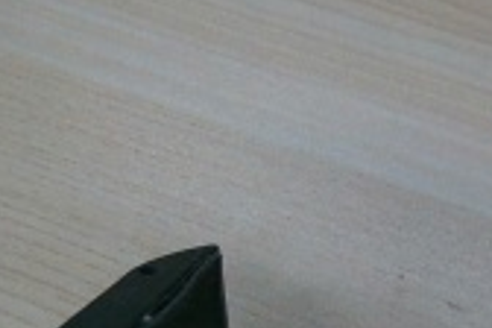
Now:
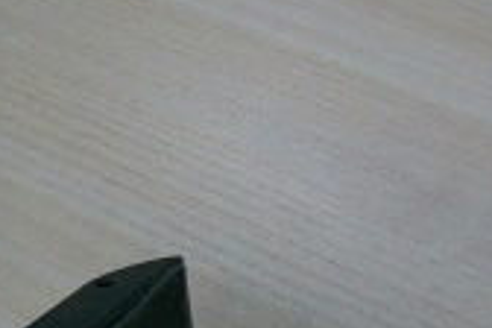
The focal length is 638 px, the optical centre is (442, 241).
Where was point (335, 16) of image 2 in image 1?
[159, 49]
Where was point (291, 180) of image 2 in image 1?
[104, 233]
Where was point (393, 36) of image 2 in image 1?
[221, 68]
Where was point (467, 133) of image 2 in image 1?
[294, 168]
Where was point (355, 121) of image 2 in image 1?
[176, 164]
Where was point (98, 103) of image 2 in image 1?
out of view
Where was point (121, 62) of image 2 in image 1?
out of view
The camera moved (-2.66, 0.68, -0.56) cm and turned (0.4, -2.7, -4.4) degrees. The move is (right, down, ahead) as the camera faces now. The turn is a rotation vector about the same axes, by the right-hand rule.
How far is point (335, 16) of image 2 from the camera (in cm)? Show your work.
Same point in image 1: (159, 49)
Lens distortion: small
With the camera's turn undone = (159, 49) rotated by (-0.4, 2.7, 4.4) degrees = (210, 38)
Disparity in x = 210 − 335 = -125 px
Pixels from centre = 210 − 442 = -232 px
Depth = (focal length × move right − pixels from centre × move ahead) ÷ disparity = (638 × (-2.66) − (-232) × (-0.56)) ÷ (-125) = (-1697.08 − 129.92) ÷ (-125) = -1827 ÷ (-125) = 14.6 cm
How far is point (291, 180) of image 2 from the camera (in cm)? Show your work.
Same point in image 1: (104, 233)
Lens distortion: small
With the camera's turn undone = (104, 233) rotated by (-0.4, 2.7, 4.4) degrees = (143, 213)
Disparity in x = 143 − 291 = -148 px
Pixels from centre = 143 − 442 = -299 px
Depth = (focal length × move right − pixels from centre × move ahead) ÷ disparity = (638 × (-2.66) − (-299) × (-0.56)) ÷ (-148) = (-1697.08 − 167.44) ÷ (-148) = -1864.52 ÷ (-148) = 12.6 cm
